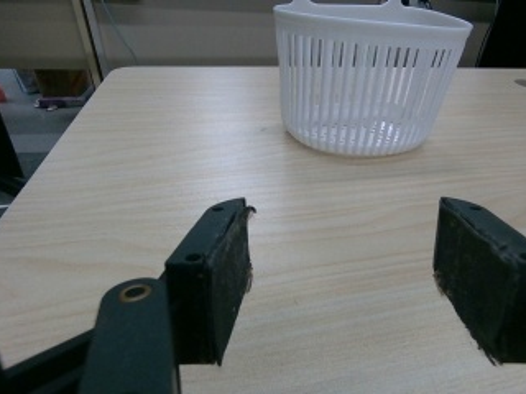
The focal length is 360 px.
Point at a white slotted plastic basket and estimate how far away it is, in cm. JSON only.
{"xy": [369, 56], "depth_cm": 22.9}
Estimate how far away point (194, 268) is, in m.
0.066
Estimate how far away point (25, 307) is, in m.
0.144
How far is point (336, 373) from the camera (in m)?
0.132
